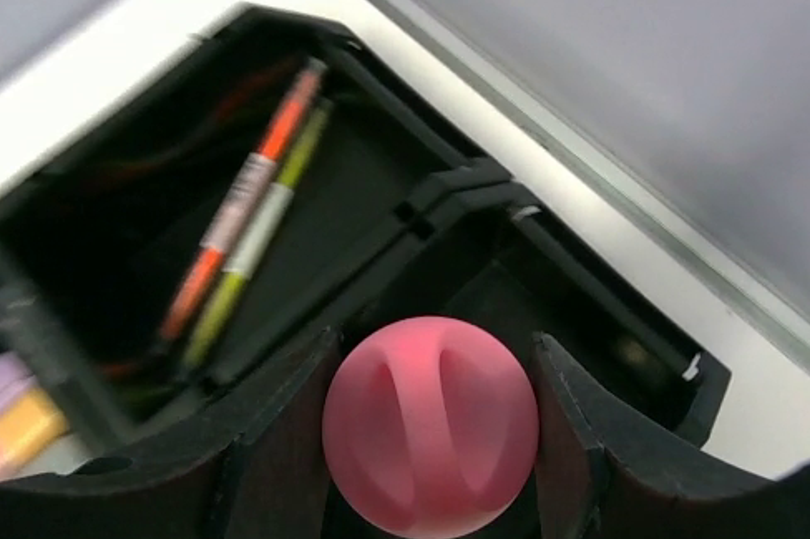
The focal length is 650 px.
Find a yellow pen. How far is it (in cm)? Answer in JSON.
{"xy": [243, 262], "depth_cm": 30.6}
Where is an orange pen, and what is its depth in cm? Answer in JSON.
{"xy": [254, 176], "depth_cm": 30.5}
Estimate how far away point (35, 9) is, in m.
0.347
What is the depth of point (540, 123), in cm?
35.1
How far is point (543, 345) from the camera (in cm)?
13.9
